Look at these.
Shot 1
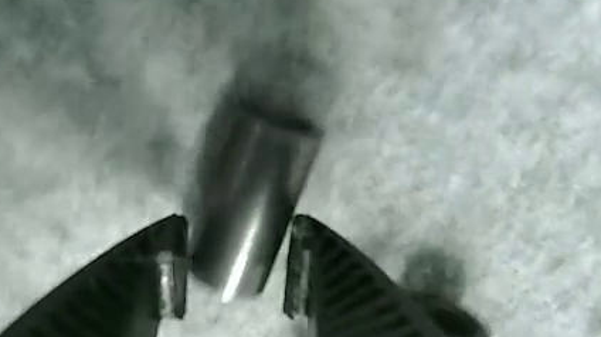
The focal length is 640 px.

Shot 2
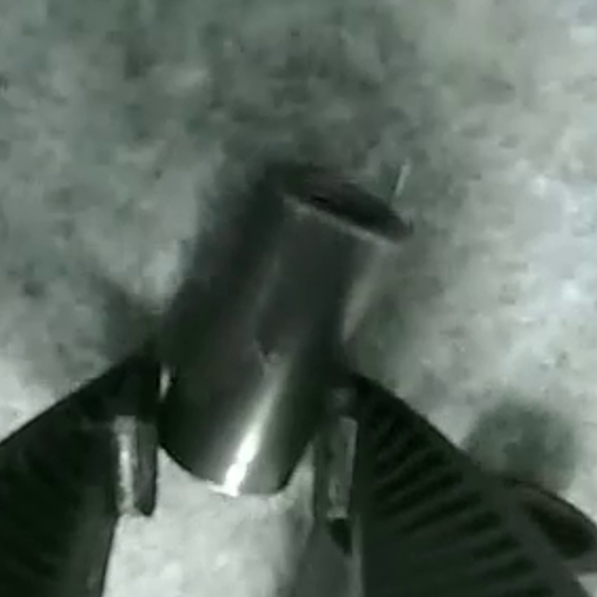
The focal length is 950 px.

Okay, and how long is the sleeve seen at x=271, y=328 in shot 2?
1.5 inches.
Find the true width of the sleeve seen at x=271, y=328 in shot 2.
0.8 inches.
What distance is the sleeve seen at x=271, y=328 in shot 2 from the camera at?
4.2 inches.
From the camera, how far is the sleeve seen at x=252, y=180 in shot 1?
4.7 inches.
